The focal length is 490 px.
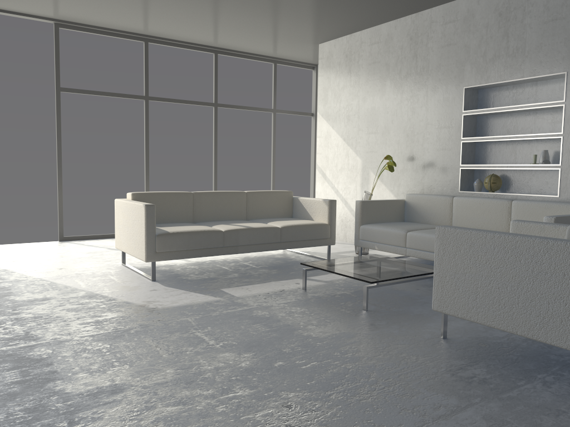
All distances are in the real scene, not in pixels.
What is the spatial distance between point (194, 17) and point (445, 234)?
4.05 metres

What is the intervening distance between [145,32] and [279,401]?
208 inches

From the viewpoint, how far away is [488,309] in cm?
227

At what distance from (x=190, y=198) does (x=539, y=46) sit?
323 centimetres

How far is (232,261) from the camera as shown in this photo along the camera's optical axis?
465 centimetres

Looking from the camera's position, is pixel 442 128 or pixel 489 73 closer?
pixel 489 73

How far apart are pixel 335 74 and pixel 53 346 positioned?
477 cm

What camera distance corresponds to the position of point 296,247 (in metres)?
4.52

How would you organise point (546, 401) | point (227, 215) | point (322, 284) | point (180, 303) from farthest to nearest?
point (227, 215), point (322, 284), point (180, 303), point (546, 401)

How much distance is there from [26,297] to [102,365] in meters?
1.43

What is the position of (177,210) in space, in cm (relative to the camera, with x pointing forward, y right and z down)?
(445, -97, -2)

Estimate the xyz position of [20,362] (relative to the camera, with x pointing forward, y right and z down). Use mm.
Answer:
(2162, -1159, 655)

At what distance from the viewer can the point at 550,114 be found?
13.8 ft

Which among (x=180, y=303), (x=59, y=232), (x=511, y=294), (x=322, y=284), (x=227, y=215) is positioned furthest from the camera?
(x=59, y=232)

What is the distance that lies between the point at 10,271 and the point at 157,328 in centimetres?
210

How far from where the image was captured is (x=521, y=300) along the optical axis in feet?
7.01

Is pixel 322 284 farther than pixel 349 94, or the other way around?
pixel 349 94

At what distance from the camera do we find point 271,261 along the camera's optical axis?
471 centimetres

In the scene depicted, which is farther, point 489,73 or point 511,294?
point 489,73

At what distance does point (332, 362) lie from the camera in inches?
87.7

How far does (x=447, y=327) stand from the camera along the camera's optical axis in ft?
9.03

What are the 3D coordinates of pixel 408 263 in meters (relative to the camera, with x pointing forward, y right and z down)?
(3.67, 0.92, 0.37)

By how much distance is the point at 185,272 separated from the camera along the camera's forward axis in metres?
4.13
